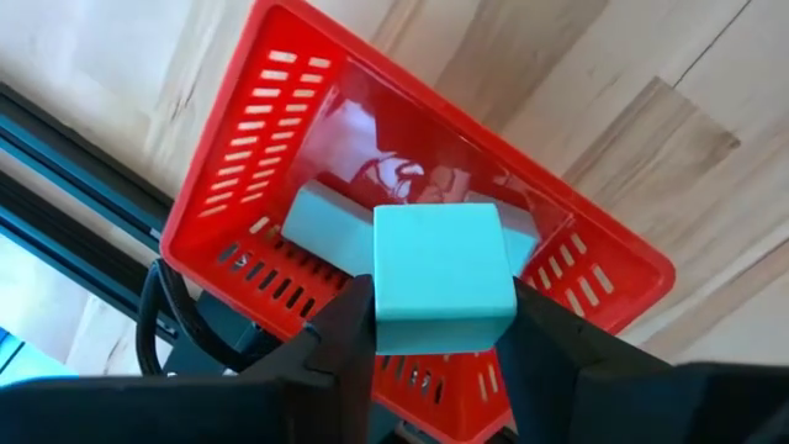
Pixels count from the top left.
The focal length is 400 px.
> Width across the teal cube, please. Reply in plain English.
The real width of the teal cube is roughly 3.1 centimeters.
> The red bin vs the teal cube, which is nearer the lens? Reply in plain English.
Of the red bin and the teal cube, the one in front from the camera's view is the teal cube.
